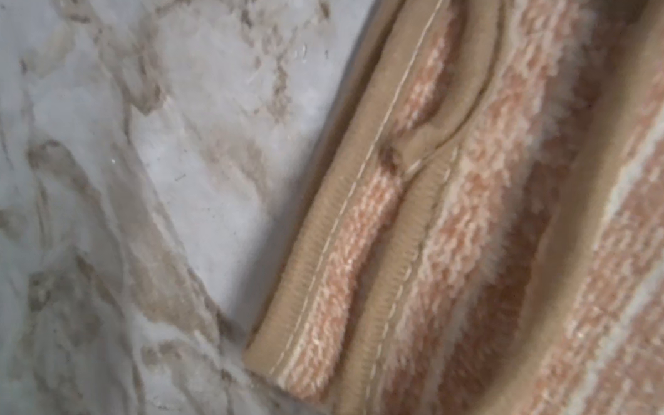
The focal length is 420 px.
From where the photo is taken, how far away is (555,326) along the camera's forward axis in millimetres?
90

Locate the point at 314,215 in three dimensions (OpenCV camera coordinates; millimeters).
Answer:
(-5, 2, 97)

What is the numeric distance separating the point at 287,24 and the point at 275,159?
0.030 m

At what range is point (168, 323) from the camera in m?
0.104

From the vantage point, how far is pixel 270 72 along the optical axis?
10.2 centimetres

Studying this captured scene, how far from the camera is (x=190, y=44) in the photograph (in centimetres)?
10.2

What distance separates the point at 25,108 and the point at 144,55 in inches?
1.41

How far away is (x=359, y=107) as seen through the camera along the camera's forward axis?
0.325 ft

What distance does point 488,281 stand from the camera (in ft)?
0.325

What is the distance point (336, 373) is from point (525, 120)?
0.221ft

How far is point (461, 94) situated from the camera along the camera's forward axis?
9.5 cm

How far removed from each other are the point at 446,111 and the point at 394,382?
0.059 m

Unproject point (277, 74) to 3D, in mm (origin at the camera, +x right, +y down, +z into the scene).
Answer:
(-14, -30, 102)

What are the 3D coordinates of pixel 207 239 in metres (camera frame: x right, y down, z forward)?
(-0.032, 0.008, 0.104)

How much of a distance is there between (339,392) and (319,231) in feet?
0.118

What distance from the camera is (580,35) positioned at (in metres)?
0.097

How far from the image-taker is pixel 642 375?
98 millimetres
